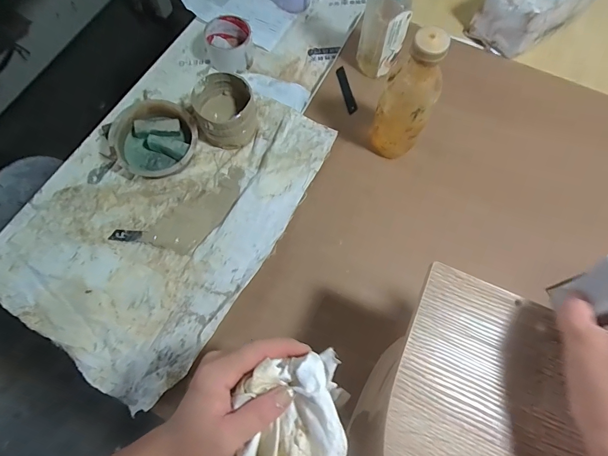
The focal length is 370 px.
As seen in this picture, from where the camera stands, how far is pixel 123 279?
1.702 ft

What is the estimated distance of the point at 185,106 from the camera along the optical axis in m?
0.589

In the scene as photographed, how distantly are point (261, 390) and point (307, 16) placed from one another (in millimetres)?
684

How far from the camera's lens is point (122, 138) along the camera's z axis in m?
0.564

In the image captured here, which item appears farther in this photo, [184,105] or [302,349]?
[184,105]

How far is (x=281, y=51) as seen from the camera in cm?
67.8

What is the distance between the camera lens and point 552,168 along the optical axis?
65.8 centimetres

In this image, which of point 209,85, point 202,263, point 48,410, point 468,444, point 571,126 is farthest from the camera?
point 48,410

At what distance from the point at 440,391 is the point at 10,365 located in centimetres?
164.0

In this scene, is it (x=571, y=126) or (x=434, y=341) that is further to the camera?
(x=571, y=126)

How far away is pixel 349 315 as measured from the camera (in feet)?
1.636

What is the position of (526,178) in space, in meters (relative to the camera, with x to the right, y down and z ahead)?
(0.407, -0.091, 0.672)

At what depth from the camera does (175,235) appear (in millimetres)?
541

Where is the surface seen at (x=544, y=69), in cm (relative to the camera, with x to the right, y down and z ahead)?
(43.0, -28.4, 65.7)

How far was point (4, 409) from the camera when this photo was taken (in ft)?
4.295

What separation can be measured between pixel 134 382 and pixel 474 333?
0.408 m

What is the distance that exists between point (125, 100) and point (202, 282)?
1.181 feet

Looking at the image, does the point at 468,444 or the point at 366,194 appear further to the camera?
the point at 366,194

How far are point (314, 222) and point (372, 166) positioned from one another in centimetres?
13.7

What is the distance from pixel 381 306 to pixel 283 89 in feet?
1.312

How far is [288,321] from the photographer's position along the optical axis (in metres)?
0.489

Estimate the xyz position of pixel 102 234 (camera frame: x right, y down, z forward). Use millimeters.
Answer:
(-295, 10, 538)

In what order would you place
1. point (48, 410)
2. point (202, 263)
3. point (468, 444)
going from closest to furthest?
point (468, 444)
point (202, 263)
point (48, 410)
